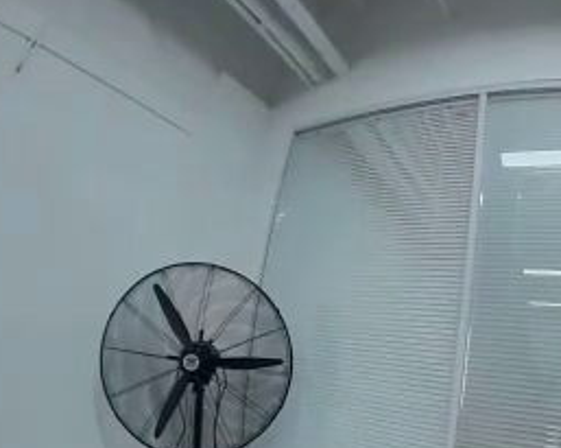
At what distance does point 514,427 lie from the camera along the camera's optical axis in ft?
2.36

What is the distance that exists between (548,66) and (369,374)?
159.9 cm

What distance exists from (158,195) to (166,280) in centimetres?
50.6

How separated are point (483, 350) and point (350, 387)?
1.870ft

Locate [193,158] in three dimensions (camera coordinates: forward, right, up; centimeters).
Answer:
(190.5, -45.6, 34.3)

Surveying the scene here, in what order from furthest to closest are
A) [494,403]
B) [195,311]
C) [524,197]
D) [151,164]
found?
[151,164] > [195,311] > [524,197] > [494,403]

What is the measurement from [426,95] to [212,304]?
1.35 m

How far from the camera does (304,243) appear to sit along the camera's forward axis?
1.69m

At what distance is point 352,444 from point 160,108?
1812mm

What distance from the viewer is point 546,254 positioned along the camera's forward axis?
890 mm

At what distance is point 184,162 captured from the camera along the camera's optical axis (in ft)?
6.12

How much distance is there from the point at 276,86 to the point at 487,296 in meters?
2.01

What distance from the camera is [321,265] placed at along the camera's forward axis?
1556mm

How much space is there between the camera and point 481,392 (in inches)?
33.28

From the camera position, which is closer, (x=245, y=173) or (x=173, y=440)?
(x=173, y=440)

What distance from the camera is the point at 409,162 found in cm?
147.0

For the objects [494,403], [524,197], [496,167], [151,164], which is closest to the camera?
[494,403]

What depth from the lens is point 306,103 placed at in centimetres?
215.0

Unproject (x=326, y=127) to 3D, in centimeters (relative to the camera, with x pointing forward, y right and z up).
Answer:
(195.7, 23.4, 54.4)

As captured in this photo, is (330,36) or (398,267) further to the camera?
(330,36)

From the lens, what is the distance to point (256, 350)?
4.359ft

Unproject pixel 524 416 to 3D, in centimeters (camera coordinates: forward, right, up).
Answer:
(71.0, 73.8, -58.2)

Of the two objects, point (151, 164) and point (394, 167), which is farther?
point (151, 164)
